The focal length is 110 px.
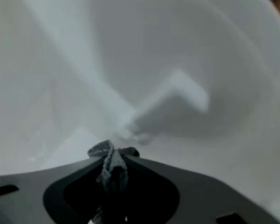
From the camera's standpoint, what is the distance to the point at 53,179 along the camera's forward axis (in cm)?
4.7

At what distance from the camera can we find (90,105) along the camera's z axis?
151mm

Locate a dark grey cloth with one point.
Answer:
[104, 152]

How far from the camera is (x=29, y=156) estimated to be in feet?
0.319

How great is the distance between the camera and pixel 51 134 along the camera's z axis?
12.0 cm

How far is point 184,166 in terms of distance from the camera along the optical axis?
0.546 feet

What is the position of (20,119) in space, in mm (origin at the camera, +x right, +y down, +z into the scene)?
(-182, 17, 101)

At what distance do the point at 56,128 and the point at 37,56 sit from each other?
0.453ft

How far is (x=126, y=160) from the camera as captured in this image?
91 millimetres

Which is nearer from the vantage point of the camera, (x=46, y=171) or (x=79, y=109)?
(x=46, y=171)

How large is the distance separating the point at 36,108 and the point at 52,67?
7.7cm

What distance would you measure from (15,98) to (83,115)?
122 millimetres

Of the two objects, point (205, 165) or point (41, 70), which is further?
point (205, 165)

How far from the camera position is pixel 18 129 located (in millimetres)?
96

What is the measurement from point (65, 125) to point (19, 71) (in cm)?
13.0

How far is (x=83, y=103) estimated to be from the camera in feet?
0.487

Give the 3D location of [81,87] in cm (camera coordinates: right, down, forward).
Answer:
(-9.3, -3.9, 14.9)
